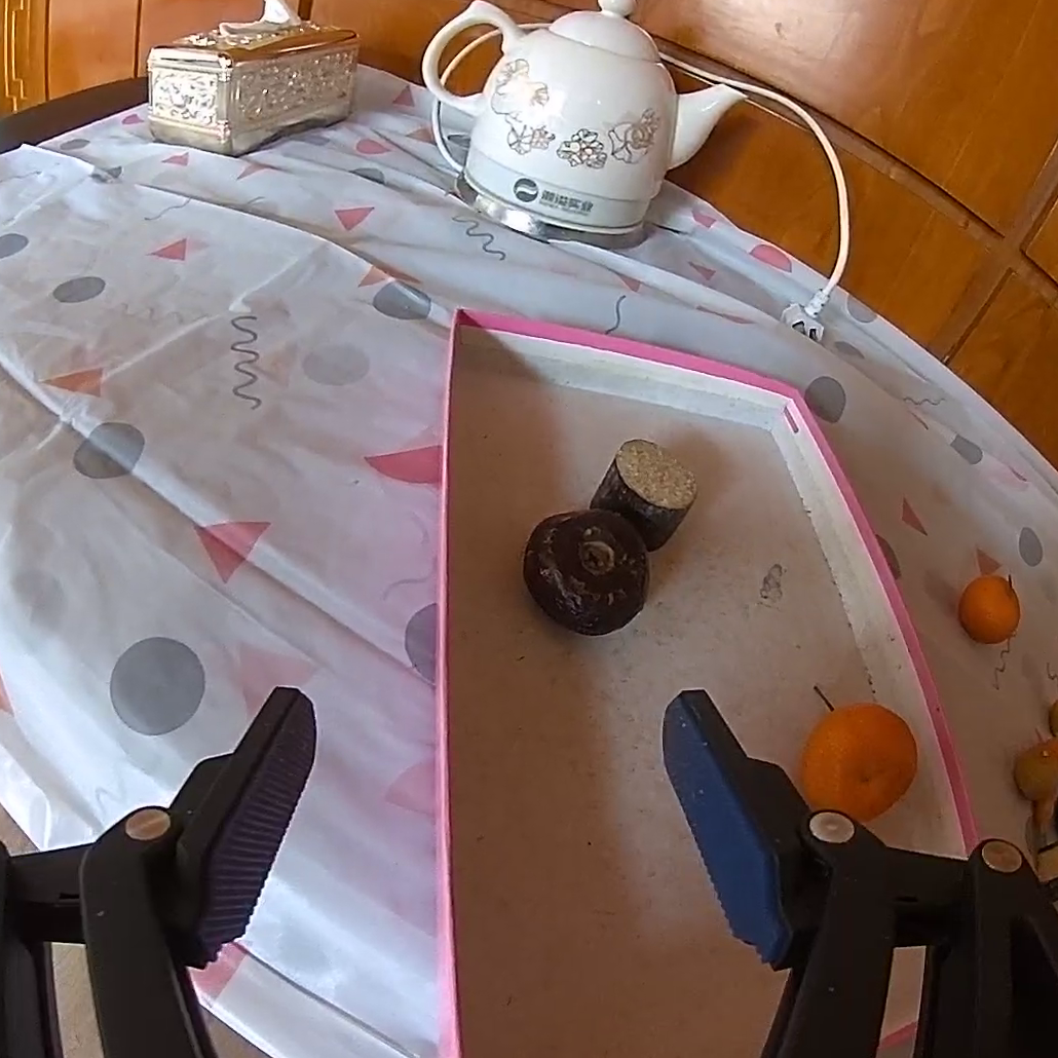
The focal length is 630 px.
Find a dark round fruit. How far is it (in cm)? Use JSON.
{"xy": [586, 558], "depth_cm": 20.1}
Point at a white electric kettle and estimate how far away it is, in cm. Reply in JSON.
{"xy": [580, 117], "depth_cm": 34.7}
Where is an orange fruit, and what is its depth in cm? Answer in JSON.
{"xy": [860, 757], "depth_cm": 16.5}
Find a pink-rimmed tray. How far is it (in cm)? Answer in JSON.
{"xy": [603, 1008], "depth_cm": 13.3}
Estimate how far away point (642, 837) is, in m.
0.168
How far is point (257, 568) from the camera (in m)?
0.197
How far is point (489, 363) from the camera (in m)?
0.283
